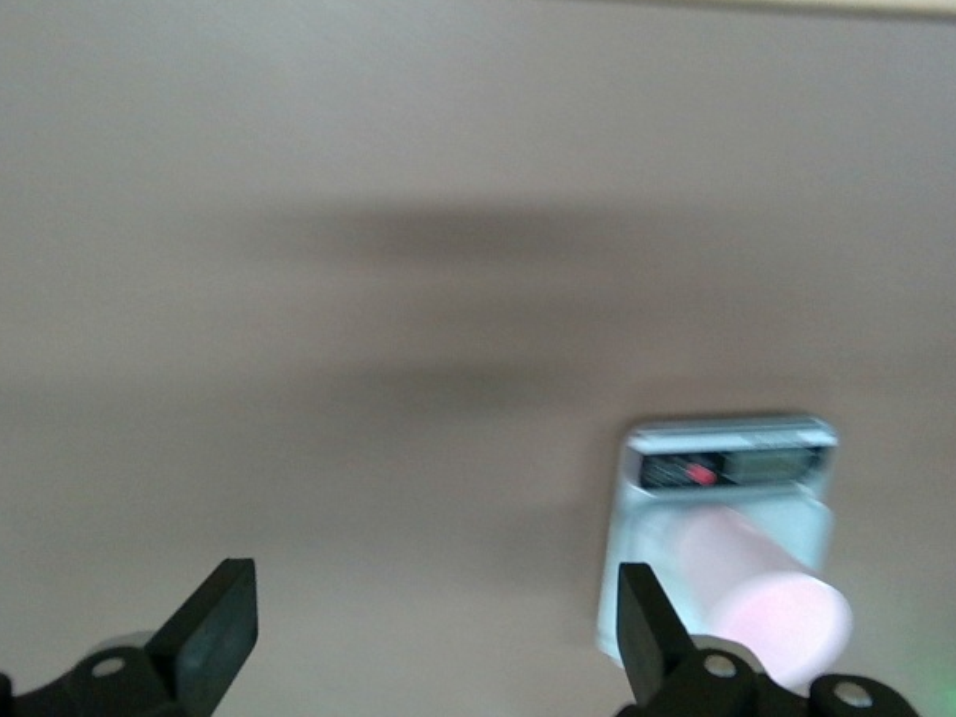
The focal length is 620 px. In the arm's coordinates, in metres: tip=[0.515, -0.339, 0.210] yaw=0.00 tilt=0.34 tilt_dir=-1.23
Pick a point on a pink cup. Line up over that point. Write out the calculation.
Pink cup: pixel (760, 599)
Where the gripper would land: (414, 304)
Gap right in the picture ≈ 0.170 m
Gap up in the picture ≈ -0.134 m
Picture right, in the arm's axes = (cos(yaw), sin(yaw)) = (cos(0.00), sin(0.00)) = (1.000, 0.000)
Picture up, in the arm's axes = (-sin(yaw), cos(yaw)) = (0.000, 1.000)
Move = gap right × picture right + gap up × picture up = 0.170 × (1.000, 0.000) + (-0.134) × (0.000, 1.000) = (0.170, -0.134) m
Goal = tip + move = (0.515, -0.339) + (0.170, -0.134) = (0.685, -0.473) m
Distance to move = √(0.170² + (-0.134)²) = 0.216 m
Already lined up (within 0.02 m)? 0.216 ≥ 0.02, so no
